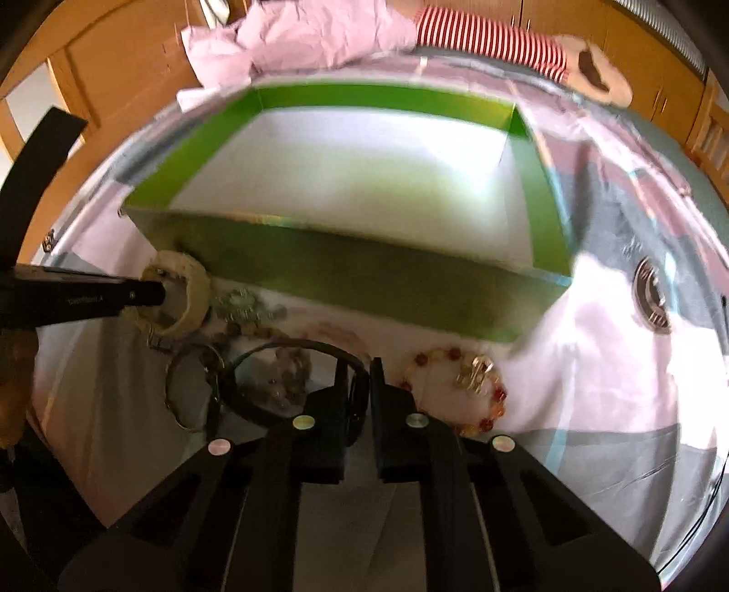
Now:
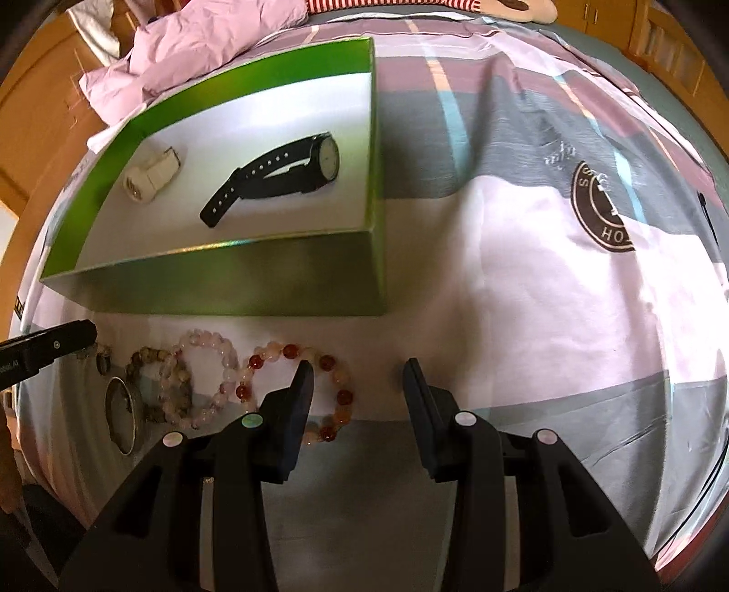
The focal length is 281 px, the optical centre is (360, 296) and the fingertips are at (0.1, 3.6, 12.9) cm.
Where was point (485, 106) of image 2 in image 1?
[582, 191]
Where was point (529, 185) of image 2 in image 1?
[609, 268]
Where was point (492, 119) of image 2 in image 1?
[590, 206]
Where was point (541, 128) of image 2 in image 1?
[619, 220]
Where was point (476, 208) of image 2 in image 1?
[576, 279]
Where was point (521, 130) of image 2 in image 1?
[606, 220]
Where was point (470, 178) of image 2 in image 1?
[575, 254]
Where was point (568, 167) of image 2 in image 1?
[634, 259]
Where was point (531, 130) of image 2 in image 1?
[612, 220]
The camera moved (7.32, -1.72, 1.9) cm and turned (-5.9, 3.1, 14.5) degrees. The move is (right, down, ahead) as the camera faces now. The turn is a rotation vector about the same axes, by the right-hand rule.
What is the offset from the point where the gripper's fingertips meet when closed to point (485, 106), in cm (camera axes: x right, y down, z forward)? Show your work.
In image 1: (582, 191)
Lens distortion: too large to triangulate
Depth ≈ 18.3 cm
Right of the camera ≈ 10.7 cm
Down from the camera ≈ -16.3 cm
Offset = (right, down, depth) - fingertips = (10.7, -16.3, 18.3) - (0.1, 3.6, 12.9) = (10.6, -19.9, 5.4) cm
Would closing now pinch that exact spot? no
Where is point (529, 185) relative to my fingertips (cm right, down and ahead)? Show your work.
In image 1: (609, 268)
Lens distortion: too large to triangulate
Depth ≈ 14.9 cm
Right of the camera ≈ 11.0 cm
Down from the camera ≈ -7.2 cm
Offset = (right, down, depth) - fingertips = (11.0, -7.2, 14.9) - (0.1, 3.6, 12.9) = (10.9, -10.8, 2.0) cm
Would closing now pinch that exact spot? no
